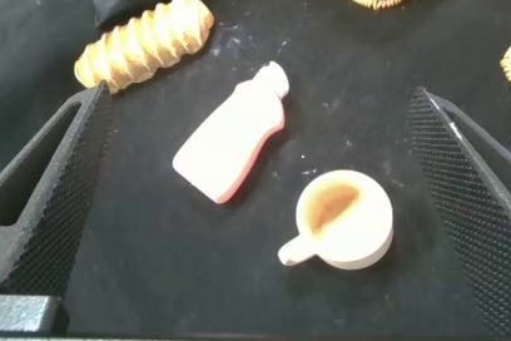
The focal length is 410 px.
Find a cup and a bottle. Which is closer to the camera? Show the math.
Cup: pixel (345, 209), depth ≈ 27.5 cm
Bottle: pixel (213, 159), depth ≈ 30.5 cm
Comparison: 27.5 < 30.5
Answer: cup
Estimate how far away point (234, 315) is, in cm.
27.3
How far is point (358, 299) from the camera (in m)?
0.251
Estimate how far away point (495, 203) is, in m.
0.077
